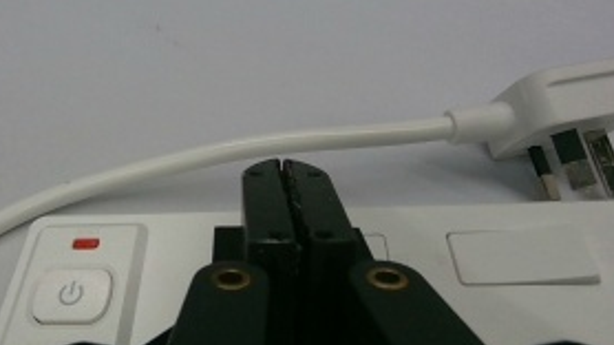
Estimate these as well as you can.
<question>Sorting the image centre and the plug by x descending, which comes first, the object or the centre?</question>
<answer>The object</answer>
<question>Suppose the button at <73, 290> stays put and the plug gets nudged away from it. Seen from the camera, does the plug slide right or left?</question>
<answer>Right</answer>
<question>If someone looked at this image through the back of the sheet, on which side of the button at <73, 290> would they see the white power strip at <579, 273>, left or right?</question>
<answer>Left</answer>
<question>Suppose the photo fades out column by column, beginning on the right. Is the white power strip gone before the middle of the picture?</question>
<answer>Yes</answer>
